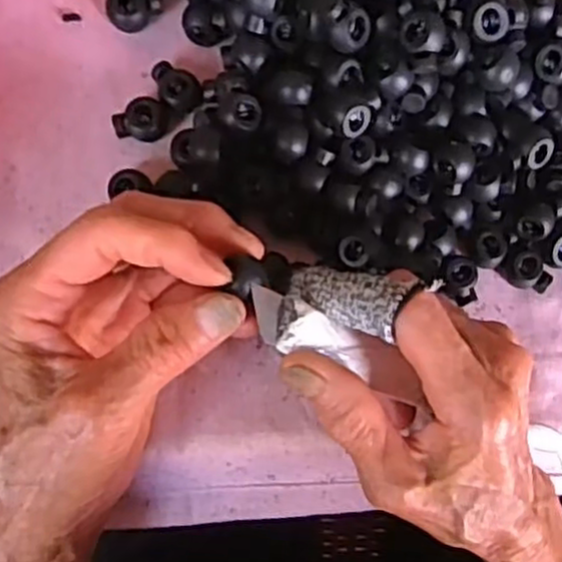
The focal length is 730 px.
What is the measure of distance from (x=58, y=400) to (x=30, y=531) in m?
0.05

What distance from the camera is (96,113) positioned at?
1.110ft

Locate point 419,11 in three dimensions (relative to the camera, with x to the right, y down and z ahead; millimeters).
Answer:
(55, -103, 297)

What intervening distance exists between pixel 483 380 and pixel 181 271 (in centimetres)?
10.7

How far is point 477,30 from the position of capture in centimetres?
29.9

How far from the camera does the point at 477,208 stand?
1.056 ft

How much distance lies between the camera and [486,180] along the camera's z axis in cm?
31.1

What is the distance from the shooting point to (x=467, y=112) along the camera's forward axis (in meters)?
0.32

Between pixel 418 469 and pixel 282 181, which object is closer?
pixel 418 469

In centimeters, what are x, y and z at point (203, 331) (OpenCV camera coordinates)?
(-2.5, 1.8, 25.3)

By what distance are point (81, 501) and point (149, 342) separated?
0.209ft

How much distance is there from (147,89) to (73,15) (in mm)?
43

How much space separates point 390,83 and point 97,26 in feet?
0.43

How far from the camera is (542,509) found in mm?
289

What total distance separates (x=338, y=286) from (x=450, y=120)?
10.3cm

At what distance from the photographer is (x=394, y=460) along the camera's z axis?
0.829ft

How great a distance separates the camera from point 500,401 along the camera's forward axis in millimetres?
235

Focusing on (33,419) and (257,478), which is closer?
(33,419)

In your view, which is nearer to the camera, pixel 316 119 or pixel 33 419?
pixel 33 419

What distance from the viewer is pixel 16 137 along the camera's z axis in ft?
1.10

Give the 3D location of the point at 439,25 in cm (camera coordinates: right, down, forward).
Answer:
(6.3, -9.7, 29.4)
